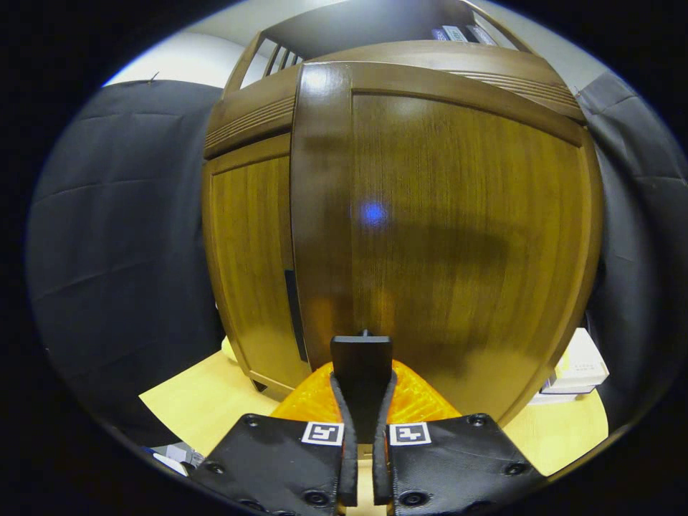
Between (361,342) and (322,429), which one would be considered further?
(361,342)

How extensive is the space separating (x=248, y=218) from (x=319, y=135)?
0.699ft

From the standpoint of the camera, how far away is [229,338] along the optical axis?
0.405m

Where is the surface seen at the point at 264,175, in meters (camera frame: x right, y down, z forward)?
(-0.104, -0.119, 0.265)

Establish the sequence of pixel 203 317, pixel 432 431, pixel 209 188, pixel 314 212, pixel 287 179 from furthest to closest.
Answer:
pixel 203 317, pixel 209 188, pixel 287 179, pixel 314 212, pixel 432 431

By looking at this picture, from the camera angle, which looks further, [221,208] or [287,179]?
[221,208]

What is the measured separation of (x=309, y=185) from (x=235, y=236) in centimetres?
23.6

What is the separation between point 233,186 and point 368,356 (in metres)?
0.306

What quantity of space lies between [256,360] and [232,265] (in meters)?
0.231

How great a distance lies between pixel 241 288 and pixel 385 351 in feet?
0.970

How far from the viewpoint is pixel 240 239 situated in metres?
0.310

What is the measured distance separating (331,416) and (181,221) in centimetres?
94.4

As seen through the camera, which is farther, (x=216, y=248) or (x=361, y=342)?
(x=216, y=248)

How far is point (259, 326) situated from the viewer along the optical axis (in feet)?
1.145

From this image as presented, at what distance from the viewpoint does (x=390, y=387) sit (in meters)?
0.097

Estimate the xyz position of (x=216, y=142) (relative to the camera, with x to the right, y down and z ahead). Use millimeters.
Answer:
(-213, -212, 288)

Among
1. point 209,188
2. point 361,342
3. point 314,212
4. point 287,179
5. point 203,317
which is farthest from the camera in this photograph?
point 203,317

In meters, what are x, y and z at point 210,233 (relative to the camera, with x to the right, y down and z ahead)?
(-0.222, -0.047, 0.332)

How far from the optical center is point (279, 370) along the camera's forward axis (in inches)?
14.99

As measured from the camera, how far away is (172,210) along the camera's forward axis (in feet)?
2.295

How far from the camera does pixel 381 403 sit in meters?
0.086

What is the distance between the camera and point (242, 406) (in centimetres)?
42.6

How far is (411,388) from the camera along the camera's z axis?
0.094m
